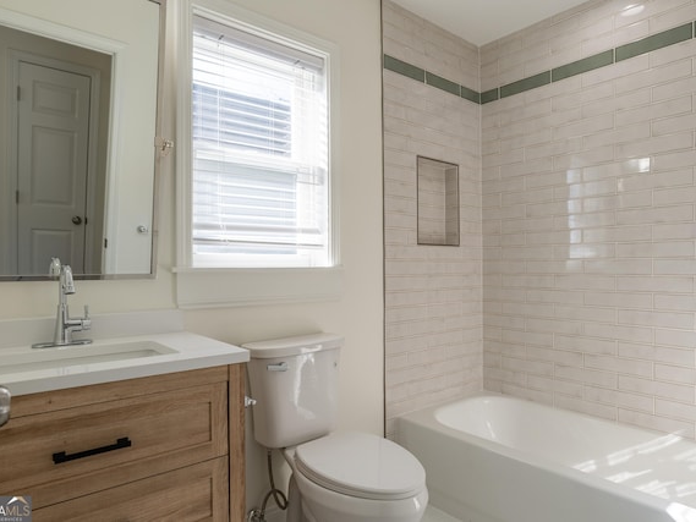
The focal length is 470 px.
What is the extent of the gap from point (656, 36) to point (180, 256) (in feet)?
7.97

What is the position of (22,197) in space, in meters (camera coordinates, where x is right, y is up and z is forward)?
(-1.02, 0.20, 1.46)

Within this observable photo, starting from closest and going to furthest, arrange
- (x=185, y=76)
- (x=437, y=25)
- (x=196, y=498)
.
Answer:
(x=196, y=498) → (x=185, y=76) → (x=437, y=25)

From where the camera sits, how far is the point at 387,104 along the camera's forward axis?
2517mm

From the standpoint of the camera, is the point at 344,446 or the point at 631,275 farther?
the point at 631,275

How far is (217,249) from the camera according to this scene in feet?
6.36

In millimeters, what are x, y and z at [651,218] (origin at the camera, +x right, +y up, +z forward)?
(1473, 208, 2299)

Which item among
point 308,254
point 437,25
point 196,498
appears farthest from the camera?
point 437,25

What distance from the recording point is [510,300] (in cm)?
290

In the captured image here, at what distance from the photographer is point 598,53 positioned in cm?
250

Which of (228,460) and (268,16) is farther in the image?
(268,16)

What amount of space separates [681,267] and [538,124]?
109 centimetres

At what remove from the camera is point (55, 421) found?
3.50ft

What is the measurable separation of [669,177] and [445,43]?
4.73 ft

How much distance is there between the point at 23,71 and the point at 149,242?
0.65 meters

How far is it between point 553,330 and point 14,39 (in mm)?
2742

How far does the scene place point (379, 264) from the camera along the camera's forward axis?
8.12 ft

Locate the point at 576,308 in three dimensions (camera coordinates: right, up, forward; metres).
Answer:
(1.25, -0.26, 2.58)

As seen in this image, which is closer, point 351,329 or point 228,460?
point 228,460

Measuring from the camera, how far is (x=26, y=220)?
1475 millimetres

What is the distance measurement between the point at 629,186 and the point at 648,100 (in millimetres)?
416

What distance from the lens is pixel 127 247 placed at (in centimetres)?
167

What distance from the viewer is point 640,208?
234cm
